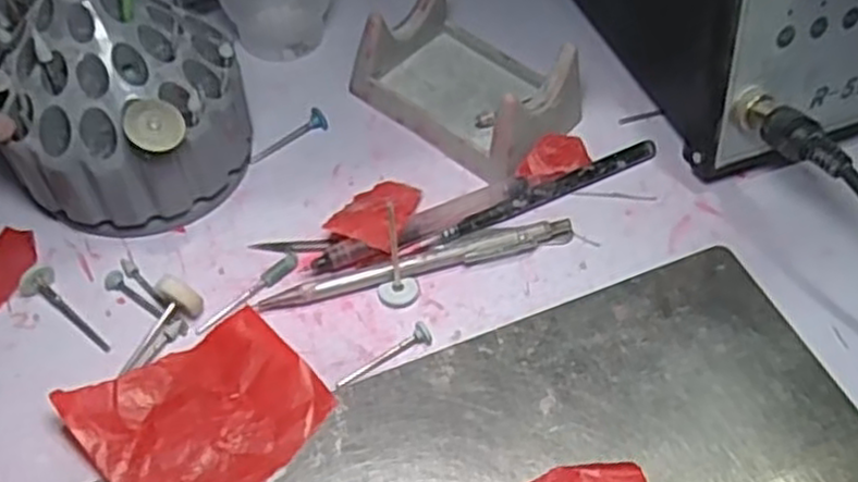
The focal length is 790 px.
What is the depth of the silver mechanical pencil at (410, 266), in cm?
33.8
